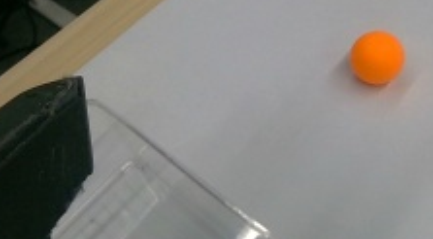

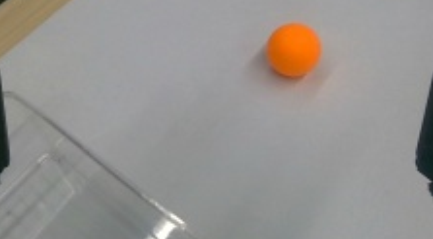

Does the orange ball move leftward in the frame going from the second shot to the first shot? no
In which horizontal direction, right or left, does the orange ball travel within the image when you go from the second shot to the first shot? right
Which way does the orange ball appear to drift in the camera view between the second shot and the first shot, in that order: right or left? right
